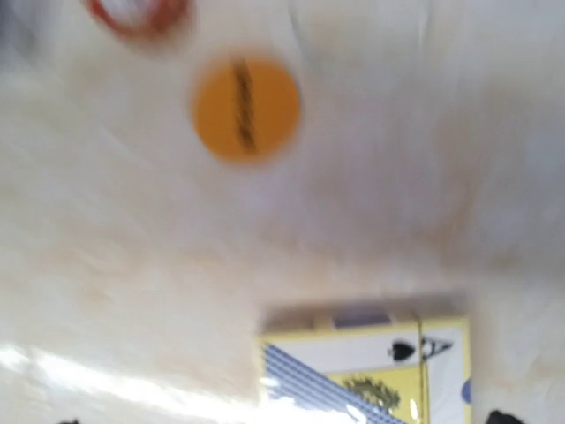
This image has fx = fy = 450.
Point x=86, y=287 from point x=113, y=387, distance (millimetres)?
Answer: around 53 mm
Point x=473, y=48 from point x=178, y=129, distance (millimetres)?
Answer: around 144 mm
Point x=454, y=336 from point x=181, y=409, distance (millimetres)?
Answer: around 133 mm
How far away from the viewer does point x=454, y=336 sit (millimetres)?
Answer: around 178 mm
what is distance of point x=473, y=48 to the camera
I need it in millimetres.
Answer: around 194 mm
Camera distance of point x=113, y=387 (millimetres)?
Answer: around 212 mm
